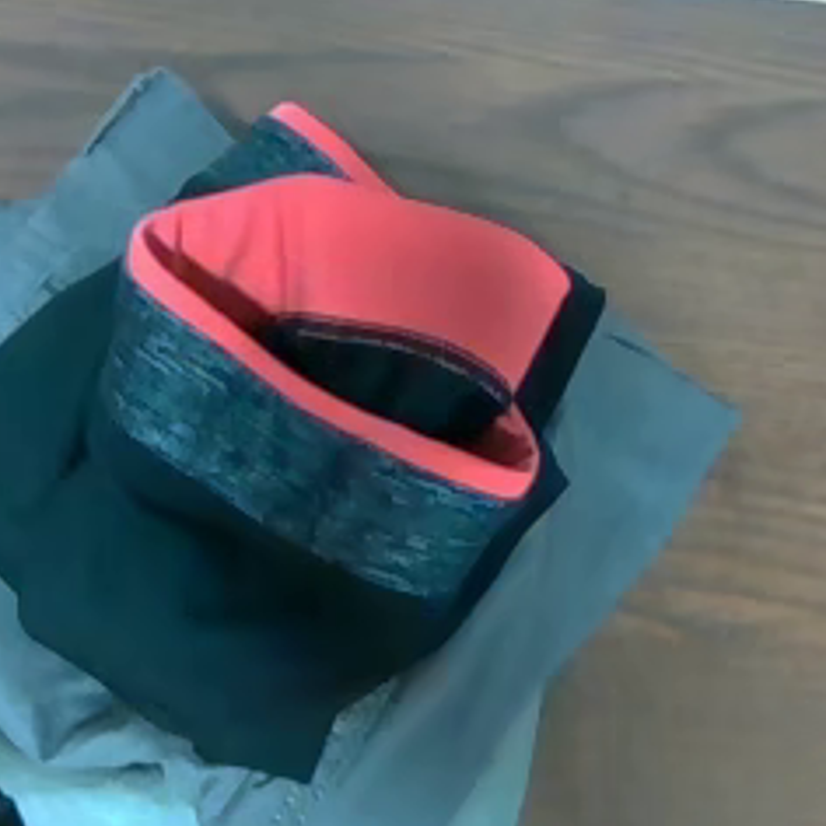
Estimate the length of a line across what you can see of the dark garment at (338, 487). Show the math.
Actual size ≈ 14.7 cm
Edges: (118, 267), (465, 613)
Size in pixels = sqrt((465 - 118)^2 + (613 - 267)^2) = 490 px
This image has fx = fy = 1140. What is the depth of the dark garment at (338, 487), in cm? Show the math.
Depth = focal length * actual size / size in pixels = 1140 * 14.7 / 490 = 34.2 cm
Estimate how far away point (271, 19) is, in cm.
57.3
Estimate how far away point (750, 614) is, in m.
0.480
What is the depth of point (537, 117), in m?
0.568
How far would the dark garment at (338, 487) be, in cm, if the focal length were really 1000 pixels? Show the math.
Depth = focal length * actual size / size in pixels = 1000 * 14.7 / 490 = 30.0 cm
